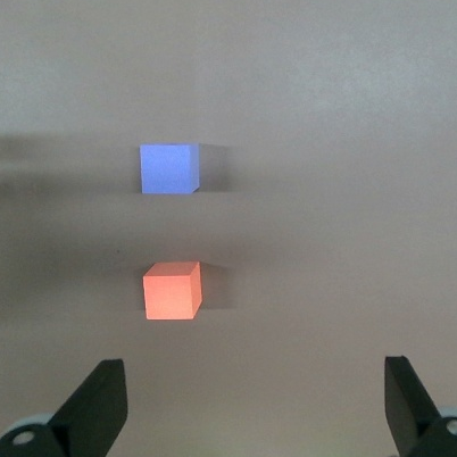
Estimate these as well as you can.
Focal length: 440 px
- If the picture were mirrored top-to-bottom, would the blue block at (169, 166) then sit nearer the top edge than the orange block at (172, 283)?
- No
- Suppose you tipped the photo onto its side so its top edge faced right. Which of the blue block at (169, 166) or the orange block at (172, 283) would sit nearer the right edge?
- The blue block
